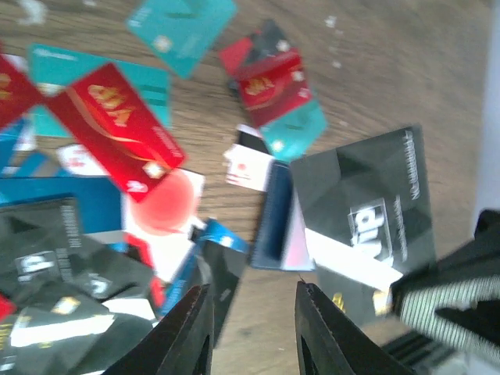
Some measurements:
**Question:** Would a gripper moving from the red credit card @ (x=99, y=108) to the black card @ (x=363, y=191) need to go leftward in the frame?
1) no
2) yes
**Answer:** 1

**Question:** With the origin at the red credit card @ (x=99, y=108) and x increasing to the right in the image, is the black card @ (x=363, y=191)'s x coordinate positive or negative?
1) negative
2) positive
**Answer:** 2

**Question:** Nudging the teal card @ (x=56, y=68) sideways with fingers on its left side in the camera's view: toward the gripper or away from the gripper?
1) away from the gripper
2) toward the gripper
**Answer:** 2

